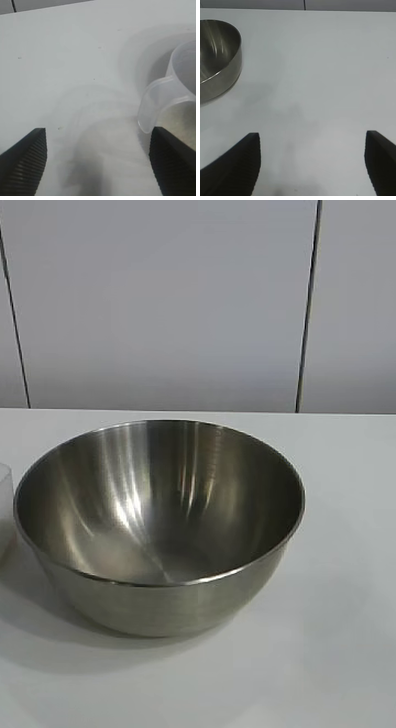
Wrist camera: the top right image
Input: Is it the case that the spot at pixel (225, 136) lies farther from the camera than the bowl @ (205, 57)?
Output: no
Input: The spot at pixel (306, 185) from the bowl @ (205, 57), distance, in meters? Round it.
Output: approximately 0.32m
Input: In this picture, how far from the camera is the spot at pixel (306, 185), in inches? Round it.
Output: approximately 11in
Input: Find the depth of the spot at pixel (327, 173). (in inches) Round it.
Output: approximately 11in
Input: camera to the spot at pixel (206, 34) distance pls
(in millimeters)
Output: approximately 420mm
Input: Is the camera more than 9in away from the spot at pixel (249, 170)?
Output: no
